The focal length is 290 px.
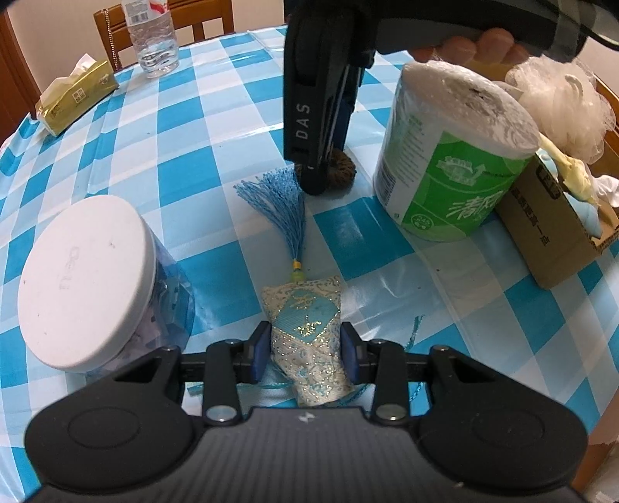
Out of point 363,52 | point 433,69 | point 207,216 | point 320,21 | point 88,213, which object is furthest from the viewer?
point 207,216

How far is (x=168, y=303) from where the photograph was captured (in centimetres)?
14.9

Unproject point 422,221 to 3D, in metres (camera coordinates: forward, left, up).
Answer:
(0.186, -0.080, 0.026)

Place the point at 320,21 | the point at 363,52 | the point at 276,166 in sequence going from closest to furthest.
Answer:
1. the point at 320,21
2. the point at 363,52
3. the point at 276,166

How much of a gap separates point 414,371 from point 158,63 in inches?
19.16

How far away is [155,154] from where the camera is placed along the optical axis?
247 millimetres

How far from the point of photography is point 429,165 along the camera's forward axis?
0.149 metres

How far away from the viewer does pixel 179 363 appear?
85 millimetres

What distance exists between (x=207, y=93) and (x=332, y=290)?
0.299m

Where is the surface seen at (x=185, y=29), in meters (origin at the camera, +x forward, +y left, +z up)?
(0.607, 0.365, 0.699)

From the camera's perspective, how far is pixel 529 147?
0.383 feet

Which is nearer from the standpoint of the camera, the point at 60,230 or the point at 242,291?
the point at 60,230

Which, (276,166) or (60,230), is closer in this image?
(60,230)

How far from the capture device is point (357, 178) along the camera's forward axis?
0.751ft

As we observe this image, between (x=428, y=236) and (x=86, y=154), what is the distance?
0.378 meters

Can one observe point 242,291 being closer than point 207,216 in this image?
Yes

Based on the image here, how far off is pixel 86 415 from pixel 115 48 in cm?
90.7

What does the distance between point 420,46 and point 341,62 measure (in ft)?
0.155

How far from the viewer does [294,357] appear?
0.431 feet

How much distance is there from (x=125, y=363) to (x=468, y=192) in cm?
21.1

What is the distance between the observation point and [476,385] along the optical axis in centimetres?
6.3

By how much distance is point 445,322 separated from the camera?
17.3 centimetres

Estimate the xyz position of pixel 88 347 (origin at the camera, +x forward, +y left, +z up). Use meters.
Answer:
(0.094, 0.094, -0.038)
